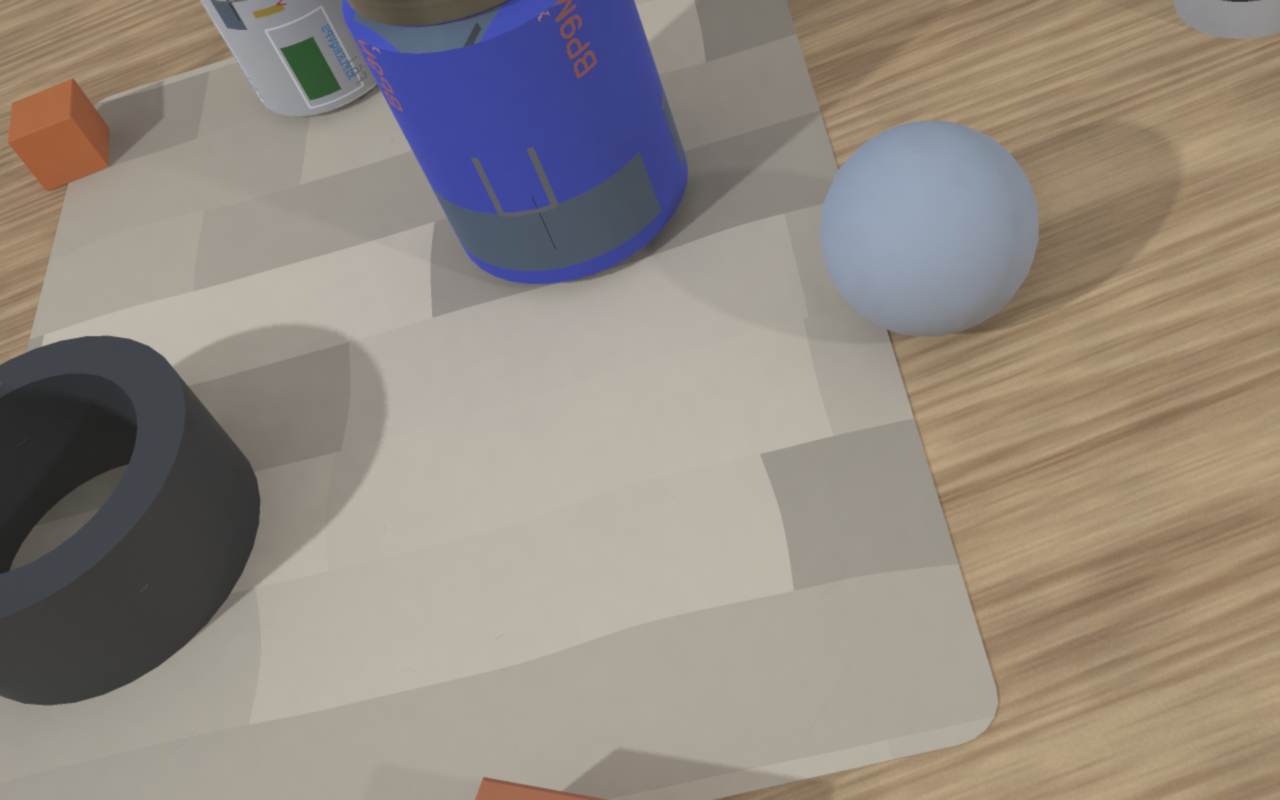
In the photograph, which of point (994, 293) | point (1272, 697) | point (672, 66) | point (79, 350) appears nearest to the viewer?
point (1272, 697)

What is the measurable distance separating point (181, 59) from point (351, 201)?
6.43 inches

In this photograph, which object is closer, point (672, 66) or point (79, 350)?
point (79, 350)

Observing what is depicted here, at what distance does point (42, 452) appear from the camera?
1.550 feet

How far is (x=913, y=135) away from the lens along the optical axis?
39.2cm

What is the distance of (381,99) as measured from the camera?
583 mm

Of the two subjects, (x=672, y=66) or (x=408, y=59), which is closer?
(x=408, y=59)

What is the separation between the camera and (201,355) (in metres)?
0.513

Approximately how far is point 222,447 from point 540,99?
0.484ft

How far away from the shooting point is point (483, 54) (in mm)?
405

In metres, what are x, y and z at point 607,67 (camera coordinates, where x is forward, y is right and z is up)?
(0.429, -0.010, 0.101)

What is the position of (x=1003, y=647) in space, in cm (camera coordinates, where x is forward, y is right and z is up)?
(35.8, 9.2, -6.3)

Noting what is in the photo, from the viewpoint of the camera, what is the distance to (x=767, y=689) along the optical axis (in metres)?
0.368

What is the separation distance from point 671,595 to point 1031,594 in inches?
3.81

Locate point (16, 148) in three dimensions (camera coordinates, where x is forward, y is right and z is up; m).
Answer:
(0.590, -0.260, 0.105)

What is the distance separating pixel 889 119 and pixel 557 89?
132mm

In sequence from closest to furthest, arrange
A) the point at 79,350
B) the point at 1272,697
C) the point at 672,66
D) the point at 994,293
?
the point at 1272,697 → the point at 994,293 → the point at 79,350 → the point at 672,66

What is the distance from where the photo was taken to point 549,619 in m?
0.400

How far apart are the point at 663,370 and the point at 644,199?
6.0 centimetres

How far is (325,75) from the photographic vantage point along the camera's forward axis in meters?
0.569

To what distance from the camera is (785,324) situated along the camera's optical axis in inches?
17.52

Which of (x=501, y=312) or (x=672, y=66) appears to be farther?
(x=672, y=66)

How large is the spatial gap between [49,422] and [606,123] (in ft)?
0.684
